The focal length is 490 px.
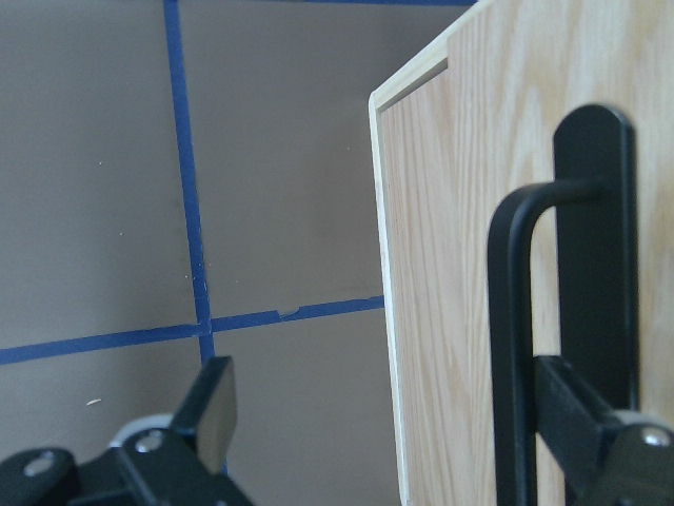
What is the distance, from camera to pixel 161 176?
345mm

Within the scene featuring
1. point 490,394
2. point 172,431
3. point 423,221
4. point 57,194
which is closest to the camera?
point 172,431

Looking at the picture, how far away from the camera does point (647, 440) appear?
0.099 metres

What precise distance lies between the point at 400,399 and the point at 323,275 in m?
0.113

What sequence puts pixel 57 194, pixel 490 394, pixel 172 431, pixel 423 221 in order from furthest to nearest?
pixel 57 194 → pixel 423 221 → pixel 490 394 → pixel 172 431

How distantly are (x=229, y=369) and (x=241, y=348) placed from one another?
23.8 cm

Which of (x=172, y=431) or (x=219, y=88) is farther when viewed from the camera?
(x=219, y=88)

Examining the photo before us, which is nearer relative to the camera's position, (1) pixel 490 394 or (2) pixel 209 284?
(1) pixel 490 394

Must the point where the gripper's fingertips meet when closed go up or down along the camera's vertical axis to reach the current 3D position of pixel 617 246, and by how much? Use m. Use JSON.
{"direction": "up", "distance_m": 0.040}

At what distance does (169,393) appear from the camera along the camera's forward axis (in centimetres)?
35.5

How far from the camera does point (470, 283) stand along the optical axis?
0.850 feet

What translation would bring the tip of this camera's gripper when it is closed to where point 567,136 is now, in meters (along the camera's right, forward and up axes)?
(0.065, 0.010, 0.078)

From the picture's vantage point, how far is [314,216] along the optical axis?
1.229 feet

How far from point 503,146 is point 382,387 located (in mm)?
241

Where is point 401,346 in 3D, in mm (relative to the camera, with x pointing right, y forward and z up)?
(42, 369, -71)

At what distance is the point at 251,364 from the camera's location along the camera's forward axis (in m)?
0.369

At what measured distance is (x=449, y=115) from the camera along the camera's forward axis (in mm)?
263

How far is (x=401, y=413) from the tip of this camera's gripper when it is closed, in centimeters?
24.4

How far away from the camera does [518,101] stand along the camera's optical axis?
8.01 inches

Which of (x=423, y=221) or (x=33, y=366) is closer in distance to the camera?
(x=423, y=221)

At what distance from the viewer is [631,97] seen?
151 mm

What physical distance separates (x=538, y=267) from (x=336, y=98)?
232 millimetres

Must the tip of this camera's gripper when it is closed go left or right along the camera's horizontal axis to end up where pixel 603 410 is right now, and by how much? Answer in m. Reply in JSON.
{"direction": "right", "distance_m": 0.048}

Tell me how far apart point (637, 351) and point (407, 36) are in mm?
309

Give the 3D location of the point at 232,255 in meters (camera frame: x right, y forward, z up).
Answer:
(-0.083, 0.361, -0.003)

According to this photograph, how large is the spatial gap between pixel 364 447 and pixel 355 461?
0.043 ft

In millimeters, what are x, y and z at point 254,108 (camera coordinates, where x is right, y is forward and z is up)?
(-66, 359, 104)
